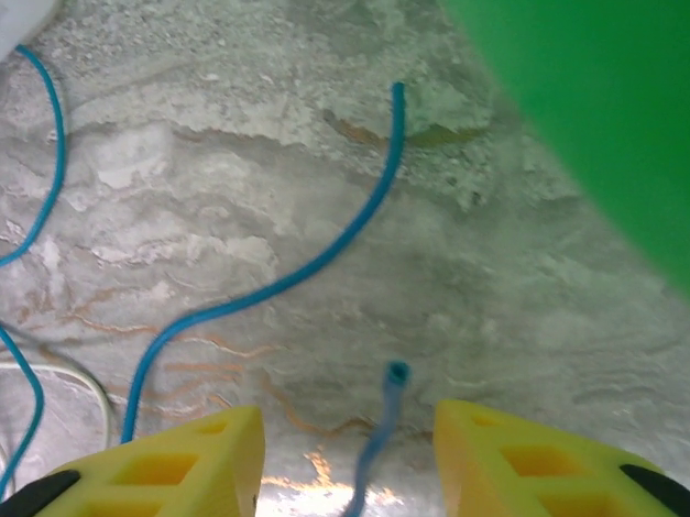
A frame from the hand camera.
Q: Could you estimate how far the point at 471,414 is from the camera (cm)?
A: Close to 8.2 cm.
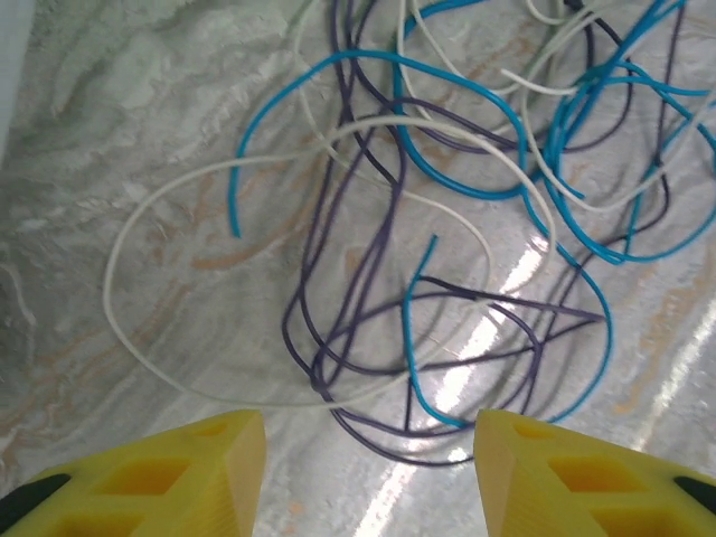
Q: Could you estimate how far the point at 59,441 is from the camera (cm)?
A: Close to 13.3 cm.
